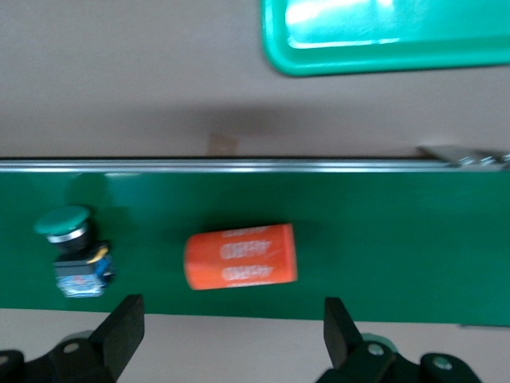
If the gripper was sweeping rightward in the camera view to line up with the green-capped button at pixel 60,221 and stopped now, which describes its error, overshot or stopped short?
Overshot.
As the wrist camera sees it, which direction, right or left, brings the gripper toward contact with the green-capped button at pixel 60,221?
Left.
